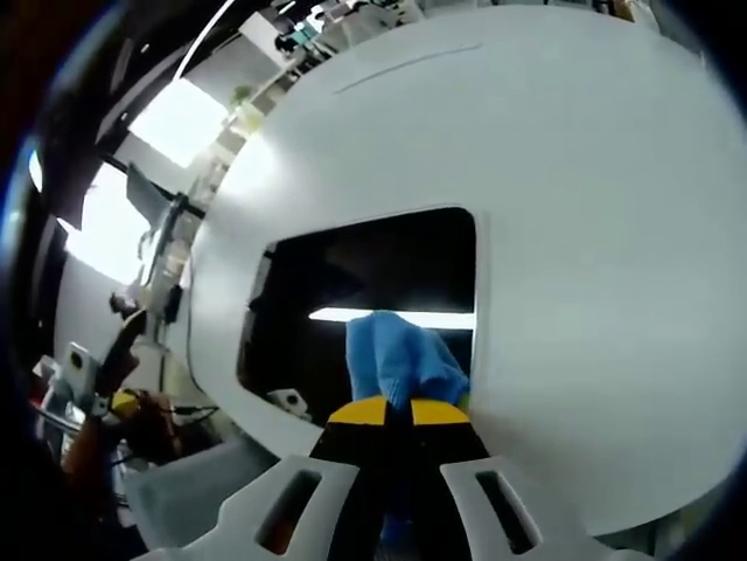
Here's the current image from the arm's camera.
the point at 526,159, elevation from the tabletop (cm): 0.0
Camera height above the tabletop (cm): 13.5
